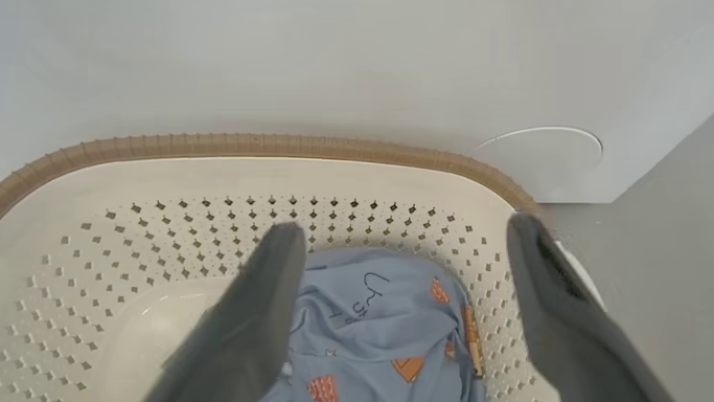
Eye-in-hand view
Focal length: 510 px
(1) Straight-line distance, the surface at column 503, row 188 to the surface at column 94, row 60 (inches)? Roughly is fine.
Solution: 9
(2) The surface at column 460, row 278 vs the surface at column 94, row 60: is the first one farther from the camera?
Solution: yes
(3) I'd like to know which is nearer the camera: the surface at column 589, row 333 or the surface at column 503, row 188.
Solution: surface at column 589, row 333
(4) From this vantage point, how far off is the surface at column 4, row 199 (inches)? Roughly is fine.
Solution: 10
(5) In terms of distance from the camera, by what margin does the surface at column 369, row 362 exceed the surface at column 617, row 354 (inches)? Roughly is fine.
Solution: 9
